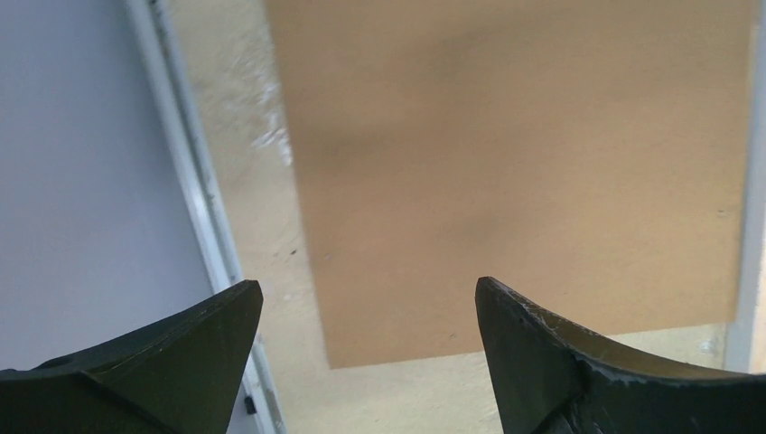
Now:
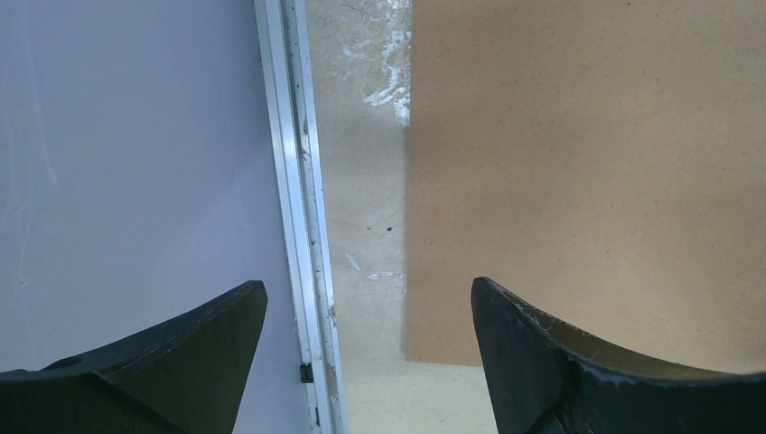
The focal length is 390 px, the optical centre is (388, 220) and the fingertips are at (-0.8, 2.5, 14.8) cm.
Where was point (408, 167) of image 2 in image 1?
[299, 196]
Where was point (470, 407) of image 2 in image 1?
[398, 401]
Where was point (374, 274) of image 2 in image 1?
[288, 295]
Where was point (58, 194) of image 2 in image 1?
out of view
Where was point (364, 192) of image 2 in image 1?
[266, 223]
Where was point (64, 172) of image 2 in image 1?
out of view
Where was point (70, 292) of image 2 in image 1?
out of view
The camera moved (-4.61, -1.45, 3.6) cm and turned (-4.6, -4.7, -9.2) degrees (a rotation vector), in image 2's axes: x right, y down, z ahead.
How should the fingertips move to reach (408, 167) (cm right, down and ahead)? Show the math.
Match in image 1: (299, 196)
Lens distortion: small
Corrected for the turn = (299, 196) rotated by (4.6, 4.7, 9.2) degrees = (339, 154)
Shift in x = 339 - 408 = -69 px
Pixels from centre = 339 - 388 = -49 px
Depth = (focal length * move right - pixels from centre * move ahead) / shift = (390 * (-4.61) - (-49) * 3.6) / (-69) = (-1797.9 - (-176.4)) / (-69) = -1621.5 / (-69) = 23.5 cm
Right of the camera = (x - centre x) * depth / focal length = (408 - 388) * 23.5 / 390 = 1.2 cm
Down from the camera = (y - centre y) * depth / focal length = (167 - 220) * 23.5 / 390 = -3.2 cm
From the fingertips = (right, down, depth) - fingertips = (1.2, -3.2, 23.5) - (-0.8, 2.5, 14.8) = (2.0, -5.7, 8.7) cm
Between the fingers? no
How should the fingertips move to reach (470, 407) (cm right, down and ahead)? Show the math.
Match in image 1: (398, 401)
Lens distortion: small
Corrected for the turn = (398, 401) rotated by (4.6, 4.7, 9.2) degrees = (403, 367)
Shift in x = 403 - 470 = -67 px
Pixels from centre = 403 - 388 = 15 px
Depth = (focal length * move right - pixels from centre * move ahead) / shift = (390 * (-4.61) - 15 * 3.6) / (-67) = (-1797.9 - 54) / (-67) = -1851.9 / (-67) = 27.6 cm
Right of the camera = (x - centre x) * depth / focal length = (470 - 388) * 27.6 / 390 = 5.8 cm
Down from the camera = (y - centre y) * depth / focal length = (407 - 220) * 27.6 / 390 = 13.2 cm
From the fingertips = (right, down, depth) - fingertips = (5.8, 13.2, 27.6) - (-0.8, 2.5, 14.8) = (6.6, 10.7, 12.8) cm
Between the fingers? no
